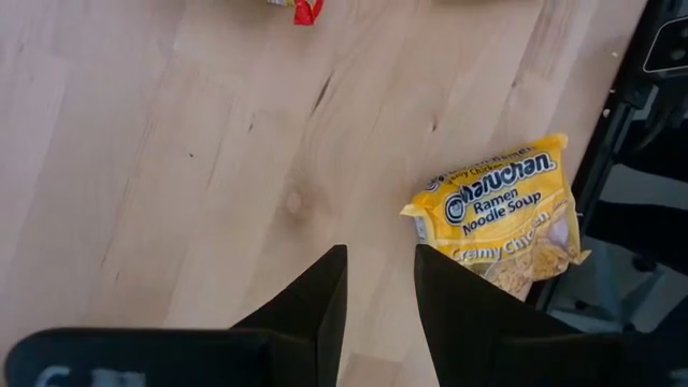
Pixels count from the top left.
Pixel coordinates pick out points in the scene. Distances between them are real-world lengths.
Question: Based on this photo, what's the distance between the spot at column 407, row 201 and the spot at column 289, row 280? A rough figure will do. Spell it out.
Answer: One hundred seven millimetres.

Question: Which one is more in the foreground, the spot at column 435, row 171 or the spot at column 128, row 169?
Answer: The spot at column 128, row 169.

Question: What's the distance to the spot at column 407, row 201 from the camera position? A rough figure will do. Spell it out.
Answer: Two hundred sixty-eight millimetres.

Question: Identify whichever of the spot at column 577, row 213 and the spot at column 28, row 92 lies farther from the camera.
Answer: The spot at column 577, row 213.

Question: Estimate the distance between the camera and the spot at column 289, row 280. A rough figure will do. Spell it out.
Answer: Two hundred fifty-seven millimetres.

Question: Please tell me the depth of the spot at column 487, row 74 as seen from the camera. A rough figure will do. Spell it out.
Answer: Two hundred sixty-six millimetres.

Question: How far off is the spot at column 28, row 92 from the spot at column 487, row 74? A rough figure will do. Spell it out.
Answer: Three hundred four millimetres.

